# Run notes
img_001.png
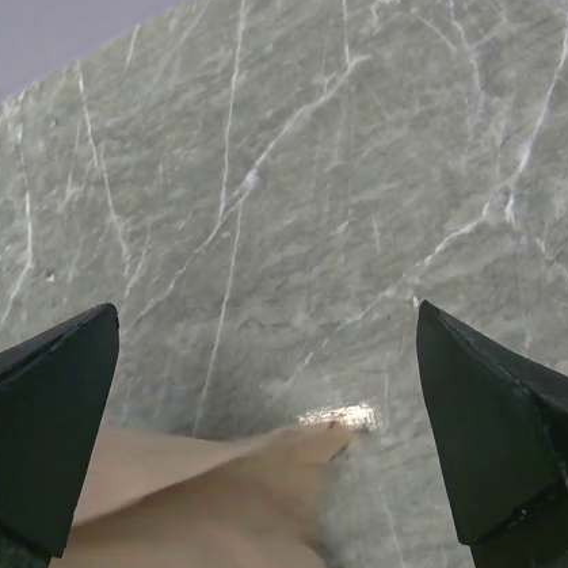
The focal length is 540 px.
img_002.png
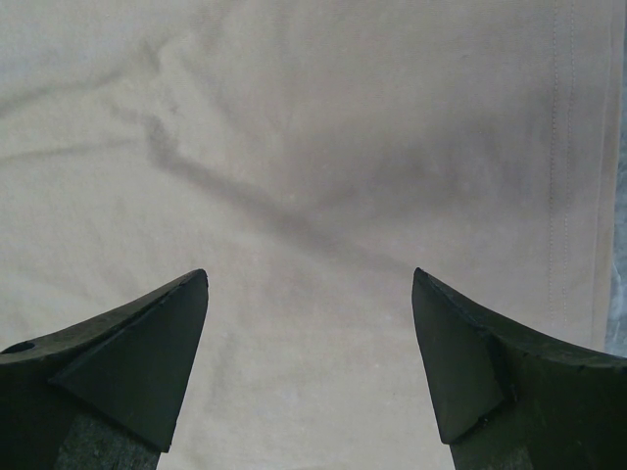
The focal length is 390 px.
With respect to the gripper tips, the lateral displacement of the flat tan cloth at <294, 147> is 8 millimeters to the left.
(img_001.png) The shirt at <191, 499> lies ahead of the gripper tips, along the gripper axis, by 17 millimeters.
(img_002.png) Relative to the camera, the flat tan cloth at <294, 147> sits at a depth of 185 millimeters.
